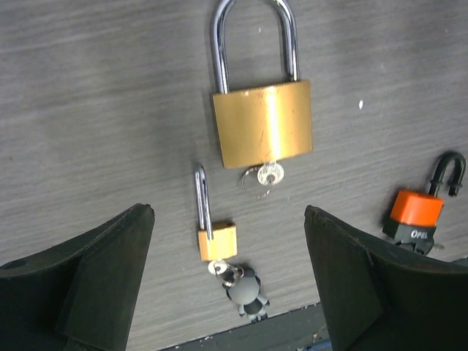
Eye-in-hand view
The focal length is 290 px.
Ignore everything else; how wide is the small key @ (270,175)? Answer in cm. Tell me briefly.
=> Looks like 2.0 cm.
Quick check: how far is the small key @ (270,175) from the padlock @ (264,122)? Answer in cm. Tell me briefly.
=> Roughly 4.2 cm in a straight line.
